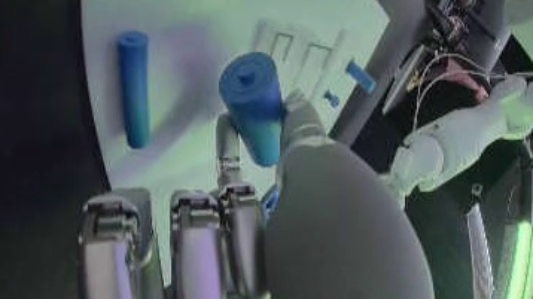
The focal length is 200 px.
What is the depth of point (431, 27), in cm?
46.8
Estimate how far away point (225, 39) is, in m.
0.11
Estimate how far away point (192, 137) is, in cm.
14.6
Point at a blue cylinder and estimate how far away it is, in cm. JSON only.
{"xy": [133, 45], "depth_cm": 6.5}
